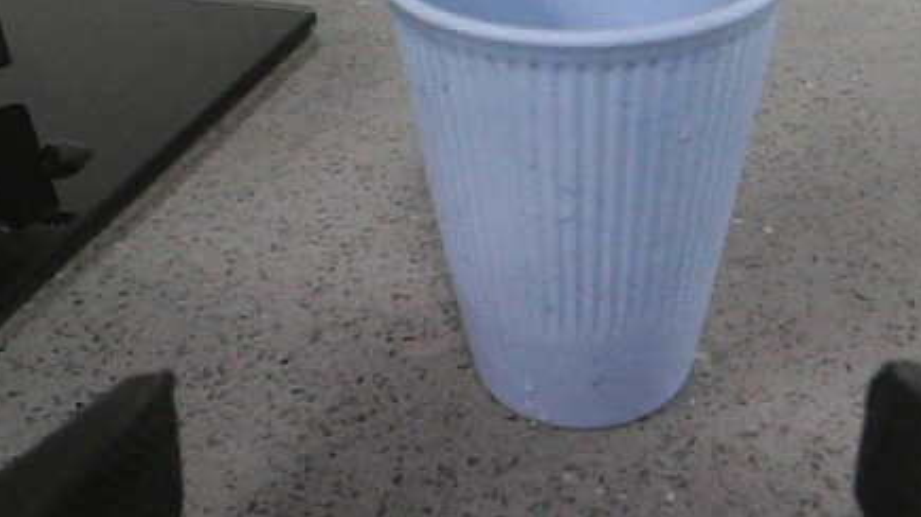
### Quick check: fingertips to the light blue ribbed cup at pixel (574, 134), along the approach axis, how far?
It's 6.8 centimetres.

